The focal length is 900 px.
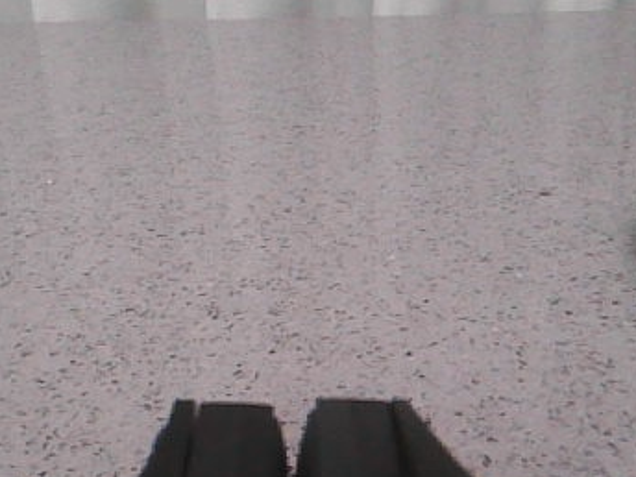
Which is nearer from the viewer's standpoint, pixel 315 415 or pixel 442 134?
pixel 315 415

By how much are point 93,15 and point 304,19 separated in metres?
0.162

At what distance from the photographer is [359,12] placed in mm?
697

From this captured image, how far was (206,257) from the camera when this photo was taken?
0.328 metres

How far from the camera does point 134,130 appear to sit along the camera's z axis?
0.457 m

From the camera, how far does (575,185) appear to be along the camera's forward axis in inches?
15.01

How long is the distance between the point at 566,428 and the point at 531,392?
17mm

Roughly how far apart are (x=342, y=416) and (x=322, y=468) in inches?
0.44

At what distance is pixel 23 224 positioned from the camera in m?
0.357

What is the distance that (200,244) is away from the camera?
337mm

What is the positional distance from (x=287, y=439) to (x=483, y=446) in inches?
1.97

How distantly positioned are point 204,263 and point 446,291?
8.7cm

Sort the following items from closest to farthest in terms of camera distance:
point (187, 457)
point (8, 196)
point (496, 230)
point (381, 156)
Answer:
point (187, 457) → point (496, 230) → point (8, 196) → point (381, 156)

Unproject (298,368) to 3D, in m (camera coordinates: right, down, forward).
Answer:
(-0.006, 0.038, 0.263)

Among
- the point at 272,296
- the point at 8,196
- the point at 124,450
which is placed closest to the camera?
the point at 124,450

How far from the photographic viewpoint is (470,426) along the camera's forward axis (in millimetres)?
239

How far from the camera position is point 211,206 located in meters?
0.370

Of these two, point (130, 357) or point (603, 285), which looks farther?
point (603, 285)

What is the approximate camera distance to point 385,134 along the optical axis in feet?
1.458

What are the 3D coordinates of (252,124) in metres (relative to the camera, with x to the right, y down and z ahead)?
(-0.034, -0.058, 0.462)

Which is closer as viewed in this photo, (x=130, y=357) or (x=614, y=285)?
(x=130, y=357)

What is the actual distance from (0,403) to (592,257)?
0.203 meters

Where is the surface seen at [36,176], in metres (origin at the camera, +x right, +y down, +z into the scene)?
(-0.126, -0.028, 0.403)
